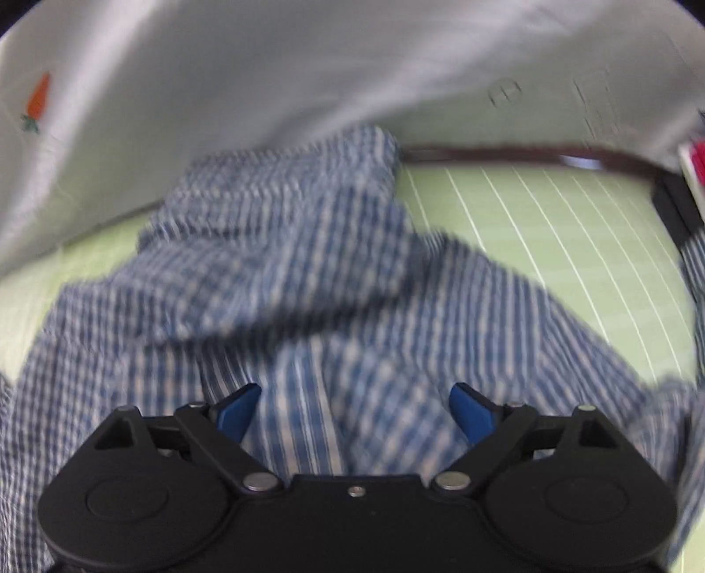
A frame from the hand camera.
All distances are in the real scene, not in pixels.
Tell me the distance between pixel x=392, y=138 and pixel x=204, y=556.
=> 0.286 m
Tell me the distance between pixel x=593, y=428 and pixel x=610, y=192.
=> 0.355 m
Tell me the distance between pixel x=589, y=502 and pixel x=611, y=304.
=> 0.240 m
Order pixel x=593, y=428 and pixel x=392, y=138 by distance to the camera: which is closest?
=> Pixel x=593, y=428
